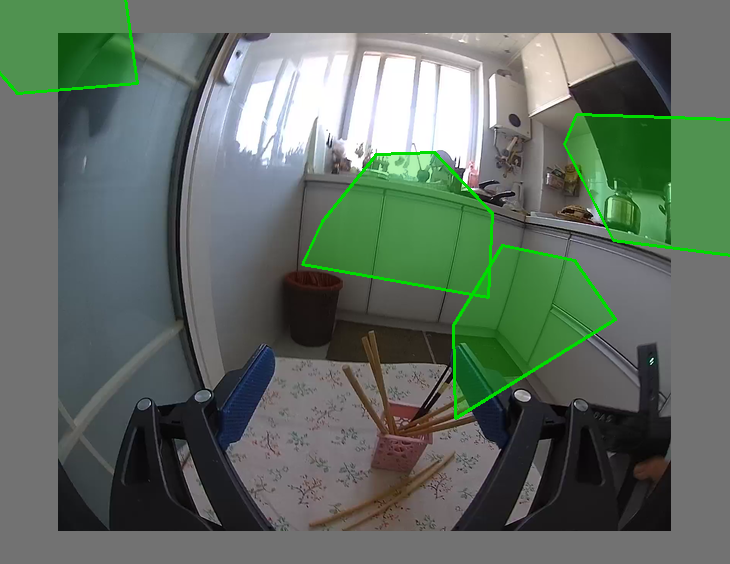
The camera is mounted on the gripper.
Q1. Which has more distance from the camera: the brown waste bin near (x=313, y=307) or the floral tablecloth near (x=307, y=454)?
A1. brown waste bin

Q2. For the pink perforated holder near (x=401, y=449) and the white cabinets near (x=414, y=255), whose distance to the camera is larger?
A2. white cabinets

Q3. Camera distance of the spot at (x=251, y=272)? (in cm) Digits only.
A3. 72.3

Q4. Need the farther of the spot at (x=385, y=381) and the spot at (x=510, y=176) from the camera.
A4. spot at (x=510, y=176)

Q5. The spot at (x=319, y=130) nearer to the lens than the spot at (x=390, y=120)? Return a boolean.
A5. True

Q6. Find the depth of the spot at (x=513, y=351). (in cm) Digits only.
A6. 107.2

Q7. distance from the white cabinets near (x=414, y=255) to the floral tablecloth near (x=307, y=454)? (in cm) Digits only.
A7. 101.3

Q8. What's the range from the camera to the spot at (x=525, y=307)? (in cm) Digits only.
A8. 100.4

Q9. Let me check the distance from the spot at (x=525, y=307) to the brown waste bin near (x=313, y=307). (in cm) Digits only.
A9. 103.5

